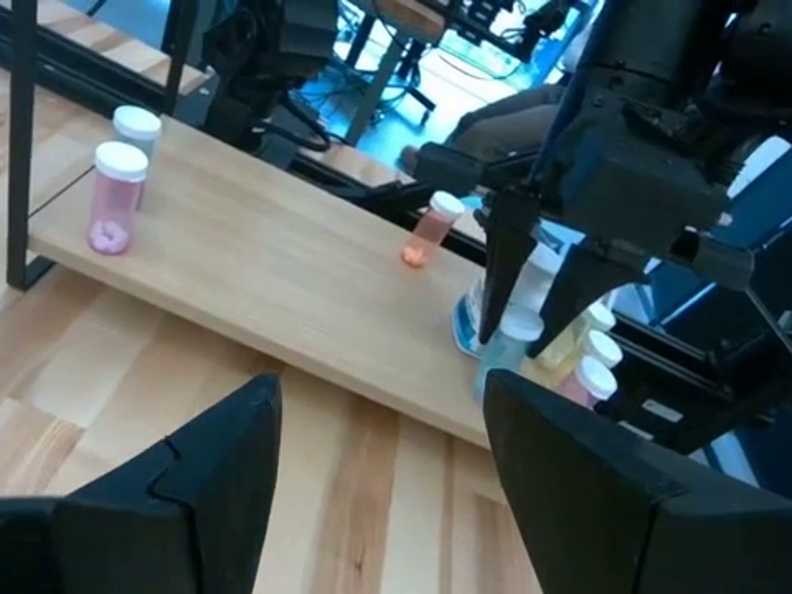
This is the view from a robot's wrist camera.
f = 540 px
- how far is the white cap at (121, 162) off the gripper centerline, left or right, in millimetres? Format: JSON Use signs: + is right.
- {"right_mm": -121}
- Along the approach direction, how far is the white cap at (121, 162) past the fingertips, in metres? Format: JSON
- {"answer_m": 0.187}
